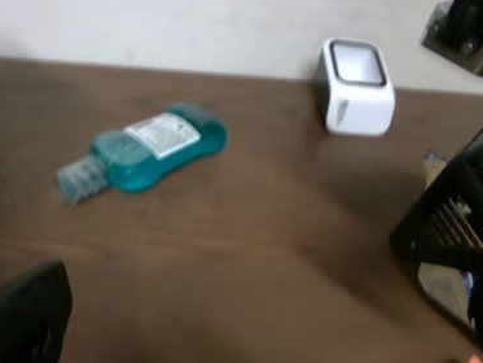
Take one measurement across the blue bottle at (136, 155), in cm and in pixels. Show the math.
Real size: about 17.4 cm
Edge pixels: (60, 185), (221, 124)
Apparent size = sqrt((221 - 60)^2 + (185 - 124)^2) = 172 px
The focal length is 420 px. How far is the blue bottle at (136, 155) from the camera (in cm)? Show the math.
Depth = focal length * real size / apparent size = 420 * 17.4 / 172 = 42.5 cm
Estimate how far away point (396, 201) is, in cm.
45.8
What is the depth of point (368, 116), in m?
0.537
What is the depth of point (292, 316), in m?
0.321
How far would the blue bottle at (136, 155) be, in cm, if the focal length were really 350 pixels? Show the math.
Depth = focal length * real size / apparent size = 350 * 17.4 / 172 = 35.4 cm
